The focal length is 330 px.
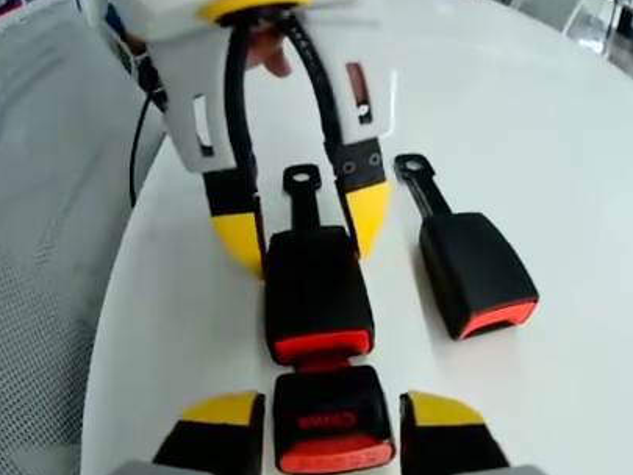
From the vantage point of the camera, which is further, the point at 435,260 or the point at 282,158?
the point at 282,158

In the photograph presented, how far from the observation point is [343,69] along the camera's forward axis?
119 millimetres

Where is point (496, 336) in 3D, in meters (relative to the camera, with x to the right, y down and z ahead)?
(0.100, 0.054, 0.159)

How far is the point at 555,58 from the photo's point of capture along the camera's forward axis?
0.54 meters

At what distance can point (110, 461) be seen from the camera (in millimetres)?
120

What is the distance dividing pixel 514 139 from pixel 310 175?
21.6 cm

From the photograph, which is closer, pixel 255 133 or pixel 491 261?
pixel 491 261

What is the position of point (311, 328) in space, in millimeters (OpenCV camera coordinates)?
(-2, 40, 141)

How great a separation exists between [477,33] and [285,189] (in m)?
0.67

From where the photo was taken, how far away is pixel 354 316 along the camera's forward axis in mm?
144

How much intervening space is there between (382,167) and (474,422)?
111 mm

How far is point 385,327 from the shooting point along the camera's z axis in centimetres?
16.9

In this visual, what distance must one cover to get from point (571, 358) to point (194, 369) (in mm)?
216

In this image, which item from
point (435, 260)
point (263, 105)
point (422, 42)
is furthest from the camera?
point (422, 42)

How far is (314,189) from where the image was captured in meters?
0.24

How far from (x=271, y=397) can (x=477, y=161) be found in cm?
24.4

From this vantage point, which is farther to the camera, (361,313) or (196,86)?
(361,313)

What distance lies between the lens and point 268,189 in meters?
0.24

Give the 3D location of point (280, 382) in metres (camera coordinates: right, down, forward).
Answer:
(-0.015, 0.061, 0.130)

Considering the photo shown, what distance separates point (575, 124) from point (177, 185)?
47.6 centimetres

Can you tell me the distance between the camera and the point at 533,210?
0.722ft

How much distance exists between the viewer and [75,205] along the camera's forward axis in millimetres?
211

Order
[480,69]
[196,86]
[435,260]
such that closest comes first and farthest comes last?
[196,86], [435,260], [480,69]
